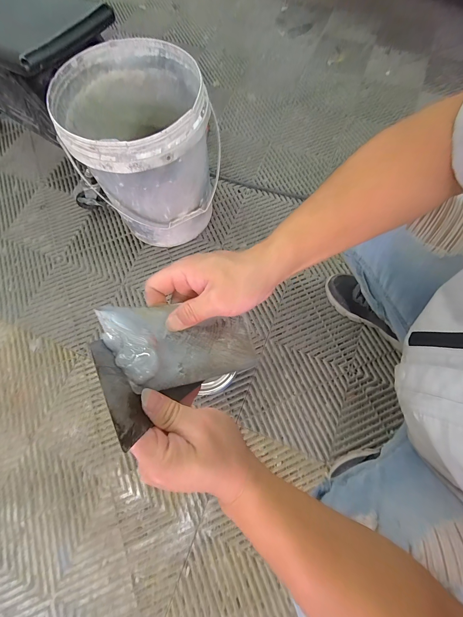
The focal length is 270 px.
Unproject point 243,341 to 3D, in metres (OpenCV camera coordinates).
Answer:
(0.011, 0.031, 0.255)

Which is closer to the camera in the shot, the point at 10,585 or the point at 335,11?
the point at 10,585

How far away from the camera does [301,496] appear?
0.226 m

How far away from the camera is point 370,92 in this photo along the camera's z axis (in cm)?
91.5

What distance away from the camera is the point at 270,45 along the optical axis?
3.282ft

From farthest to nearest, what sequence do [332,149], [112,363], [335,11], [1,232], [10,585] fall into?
[335,11] > [332,149] > [1,232] > [10,585] > [112,363]

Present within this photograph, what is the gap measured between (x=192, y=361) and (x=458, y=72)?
1363 mm

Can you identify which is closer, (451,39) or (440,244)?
(440,244)

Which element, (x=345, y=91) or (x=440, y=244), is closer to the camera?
(x=440, y=244)

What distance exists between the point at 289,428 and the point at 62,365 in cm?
54.0

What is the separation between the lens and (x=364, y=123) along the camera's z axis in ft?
2.887

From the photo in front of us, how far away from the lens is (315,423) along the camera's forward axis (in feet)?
1.903

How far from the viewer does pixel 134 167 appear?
46.4cm

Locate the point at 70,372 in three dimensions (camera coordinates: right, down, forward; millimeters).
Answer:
(-376, 150, 628)

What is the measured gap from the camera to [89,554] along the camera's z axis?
50.7 centimetres

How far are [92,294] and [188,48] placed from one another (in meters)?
1.083

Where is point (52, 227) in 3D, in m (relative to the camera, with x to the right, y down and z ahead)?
(-0.509, -0.232, 0.766)

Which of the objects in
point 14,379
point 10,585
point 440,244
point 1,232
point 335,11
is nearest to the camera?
point 440,244

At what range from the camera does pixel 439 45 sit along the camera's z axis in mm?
930

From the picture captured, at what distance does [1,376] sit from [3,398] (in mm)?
51

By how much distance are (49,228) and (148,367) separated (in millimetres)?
769

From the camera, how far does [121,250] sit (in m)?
0.742

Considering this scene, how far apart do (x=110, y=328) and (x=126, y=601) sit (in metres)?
0.593
